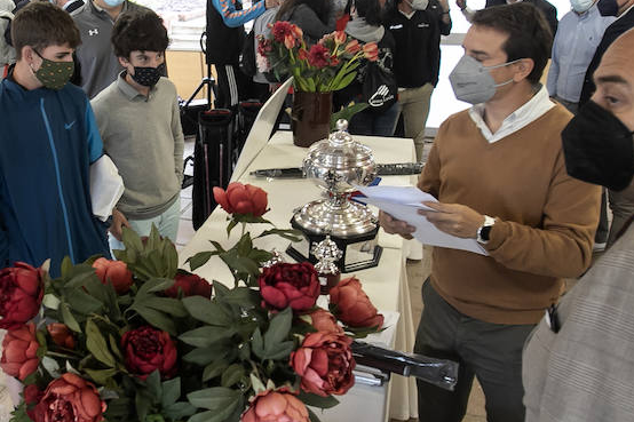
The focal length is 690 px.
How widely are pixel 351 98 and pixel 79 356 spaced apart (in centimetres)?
380

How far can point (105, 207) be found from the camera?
2.29 m

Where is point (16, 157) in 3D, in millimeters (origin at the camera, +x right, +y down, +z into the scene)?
(-931, -166, 2000)

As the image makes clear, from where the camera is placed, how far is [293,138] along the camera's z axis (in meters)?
3.39

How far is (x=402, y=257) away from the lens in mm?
2337

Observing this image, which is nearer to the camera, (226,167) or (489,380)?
(489,380)

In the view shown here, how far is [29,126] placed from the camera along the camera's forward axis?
2.02 meters

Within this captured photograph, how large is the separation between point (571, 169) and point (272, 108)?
7.04 feet

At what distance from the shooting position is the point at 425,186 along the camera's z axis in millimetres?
2110

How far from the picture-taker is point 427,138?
6894mm

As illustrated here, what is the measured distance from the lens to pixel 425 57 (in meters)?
5.25

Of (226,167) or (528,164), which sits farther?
(226,167)

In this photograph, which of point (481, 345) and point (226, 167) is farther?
point (226, 167)

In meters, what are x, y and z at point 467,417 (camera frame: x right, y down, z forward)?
(0.56, 0.82, 3.01)

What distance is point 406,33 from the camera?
5.08 meters

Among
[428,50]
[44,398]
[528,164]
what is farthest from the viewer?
[428,50]

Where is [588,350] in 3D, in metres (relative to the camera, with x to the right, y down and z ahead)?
(0.34, 0.18, 1.02)

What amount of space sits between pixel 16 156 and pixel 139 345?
127 centimetres

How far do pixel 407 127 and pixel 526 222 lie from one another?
3.79 metres

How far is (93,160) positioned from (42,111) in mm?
287

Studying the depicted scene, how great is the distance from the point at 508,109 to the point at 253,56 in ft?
11.3

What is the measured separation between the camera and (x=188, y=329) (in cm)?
108

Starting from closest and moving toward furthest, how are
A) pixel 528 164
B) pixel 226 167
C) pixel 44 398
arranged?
pixel 44 398 < pixel 528 164 < pixel 226 167
